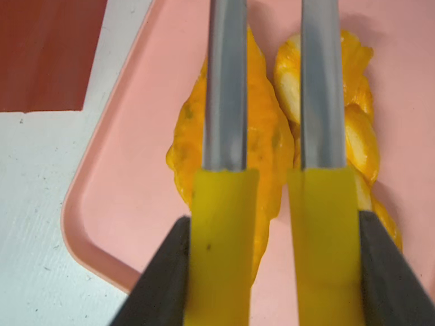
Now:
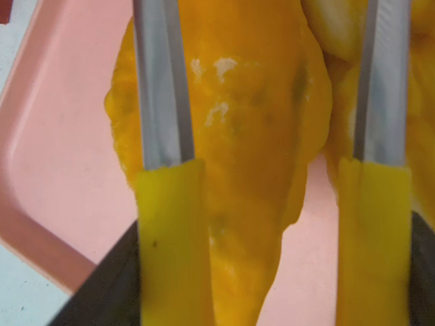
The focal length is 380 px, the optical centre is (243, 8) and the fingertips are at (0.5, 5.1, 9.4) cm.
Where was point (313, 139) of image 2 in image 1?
[284, 169]
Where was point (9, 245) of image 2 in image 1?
[84, 263]
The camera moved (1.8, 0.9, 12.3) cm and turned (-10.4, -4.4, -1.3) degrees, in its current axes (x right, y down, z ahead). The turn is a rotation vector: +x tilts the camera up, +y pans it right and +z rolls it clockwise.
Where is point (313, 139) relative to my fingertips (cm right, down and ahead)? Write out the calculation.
Same point in image 1: (284, 169)
Lens distortion: small, but non-square pixels can throw off triangulation
Estimated depth ≈ 13.0 cm
Right of the camera ≈ 2.4 cm
Down from the camera ≈ 4.2 cm
Offset = (right, down, depth) − fingertips = (2.4, 4.2, 13.0) − (0.5, 5.1, 9.4) = (1.9, -0.9, 3.6) cm
If I closed now, would that point be between the fingertips? no
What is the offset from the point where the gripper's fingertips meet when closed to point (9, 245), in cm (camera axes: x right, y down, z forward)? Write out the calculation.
Same point in image 1: (84, 263)
Lens distortion: small
Corrected for the turn = (84, 263) rotated by (10.4, 4.4, 1.3) degrees = (126, 165)
Parallax in x = 126 − 9 = 117 px
Pixels from centre = 126 − 243 = -117 px
Depth = (focal length × move right − pixels from centre × move ahead) / parallax = (380 × 1.8 − (-117) × 12.3) / 117 = (684 − (-1439.1)) / 117 = 2123.1 / 117 = 18.1 cm
Right of the camera ≈ -11.3 cm
Down from the camera ≈ 10.6 cm
Offset = (right, down, depth) − fingertips = (-11.3, 10.6, 18.1) − (0.5, 5.1, 9.4) = (-11.8, 5.5, 8.7) cm
If I closed now, would that point be between the fingertips? no
